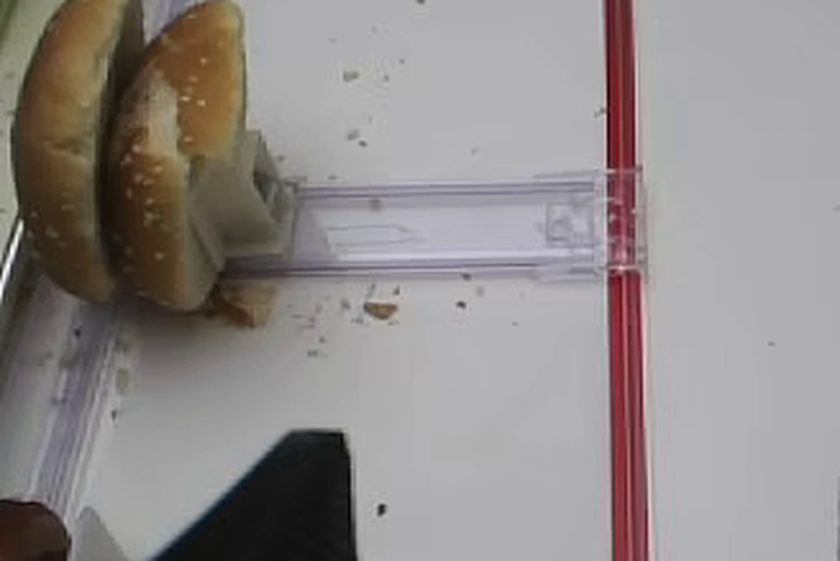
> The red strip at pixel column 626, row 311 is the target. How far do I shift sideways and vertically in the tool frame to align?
0.009 m right, 0.105 m down
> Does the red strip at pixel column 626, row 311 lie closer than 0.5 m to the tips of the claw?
yep
